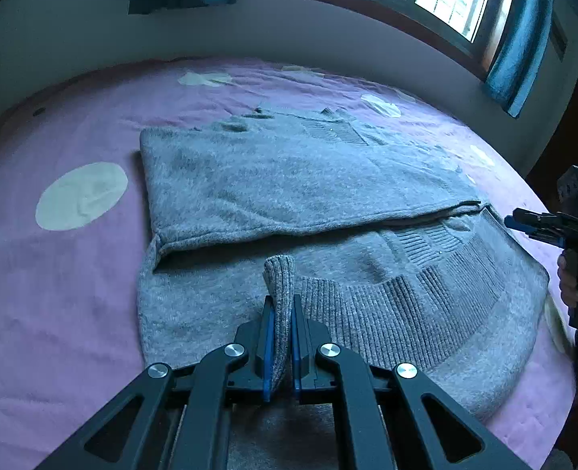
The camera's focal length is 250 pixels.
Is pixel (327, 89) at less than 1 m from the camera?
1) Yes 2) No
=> 1
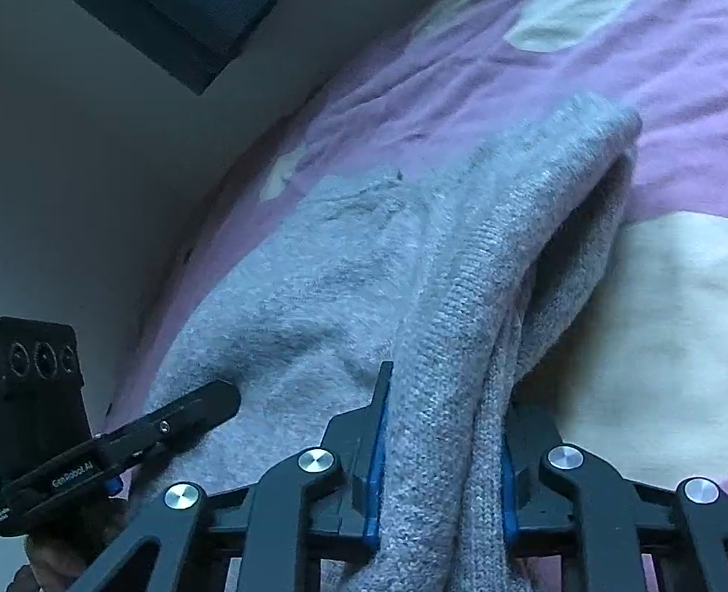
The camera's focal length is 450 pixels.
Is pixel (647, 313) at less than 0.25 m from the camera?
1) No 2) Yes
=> 2
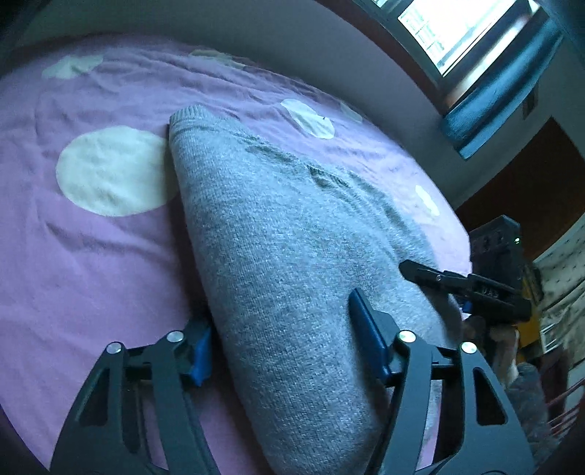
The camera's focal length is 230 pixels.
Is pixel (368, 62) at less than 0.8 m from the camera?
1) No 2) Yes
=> 2
